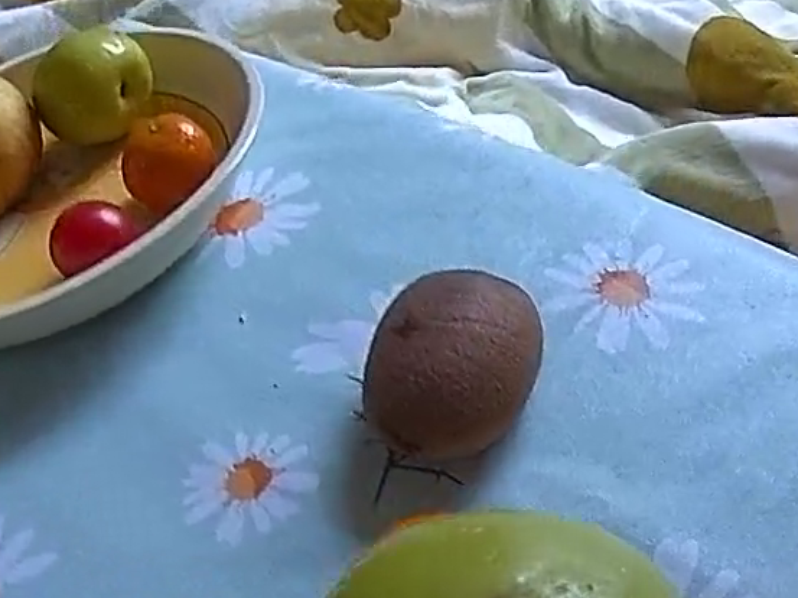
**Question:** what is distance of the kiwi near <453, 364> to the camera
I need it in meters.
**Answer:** 0.243 metres

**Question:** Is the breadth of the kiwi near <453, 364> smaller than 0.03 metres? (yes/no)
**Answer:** No

